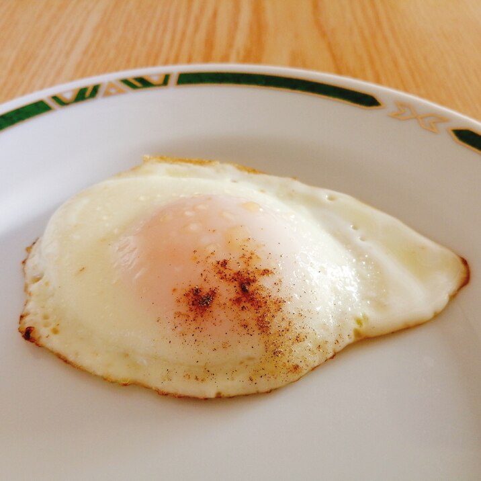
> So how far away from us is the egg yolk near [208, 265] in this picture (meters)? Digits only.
0.161
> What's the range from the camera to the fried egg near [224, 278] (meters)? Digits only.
0.160
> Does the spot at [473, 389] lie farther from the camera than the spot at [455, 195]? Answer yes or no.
no
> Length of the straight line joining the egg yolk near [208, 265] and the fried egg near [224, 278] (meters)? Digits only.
0.005
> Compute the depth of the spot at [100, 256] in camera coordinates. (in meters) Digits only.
0.169
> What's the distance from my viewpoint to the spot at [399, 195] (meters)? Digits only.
0.191
